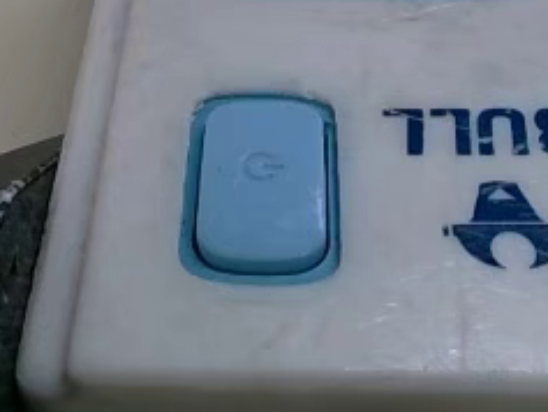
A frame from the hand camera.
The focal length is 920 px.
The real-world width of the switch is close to 1.1 cm.
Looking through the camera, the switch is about 7.8 cm away.
